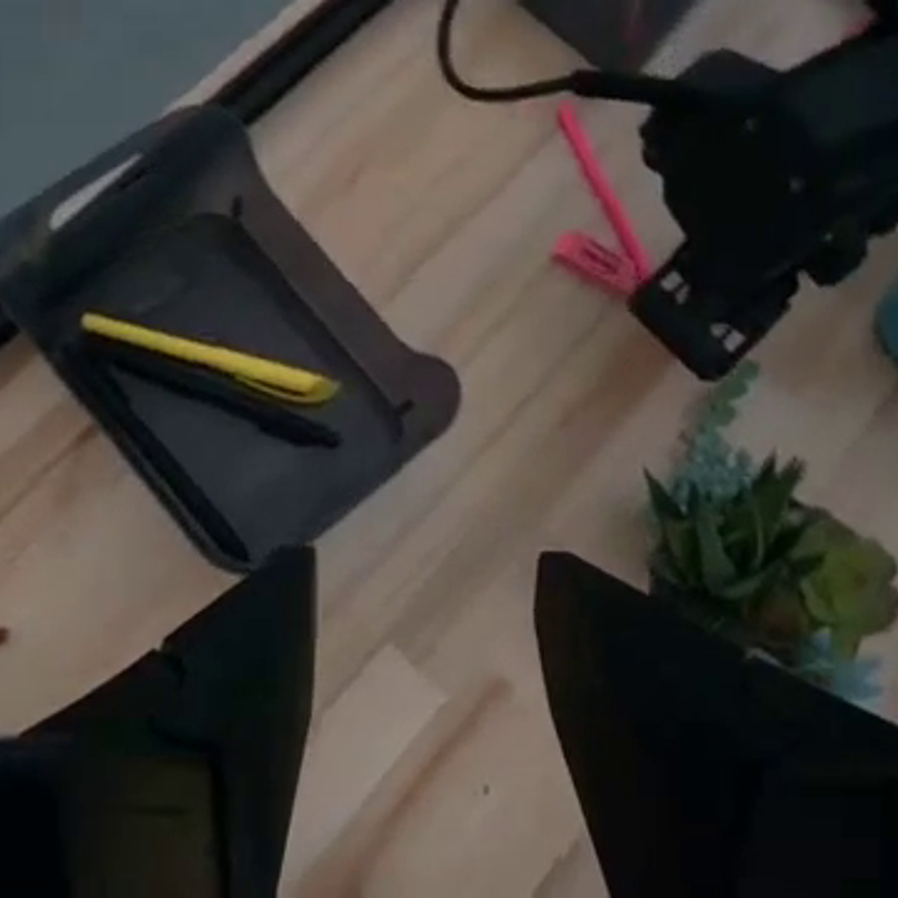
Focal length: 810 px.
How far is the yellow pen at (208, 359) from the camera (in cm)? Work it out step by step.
Actual size ≈ 13.6 cm
Edge pixels: (80, 321), (331, 396)
Apparent size = √((331 - 80)² + (396 - 321)²) = 262 px
Distance from the camera = focal length · actual size / apparent size = 810 · 13.6 / 262 = 42.0 cm
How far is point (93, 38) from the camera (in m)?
1.395
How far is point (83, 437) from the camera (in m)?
0.418
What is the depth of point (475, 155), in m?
0.483
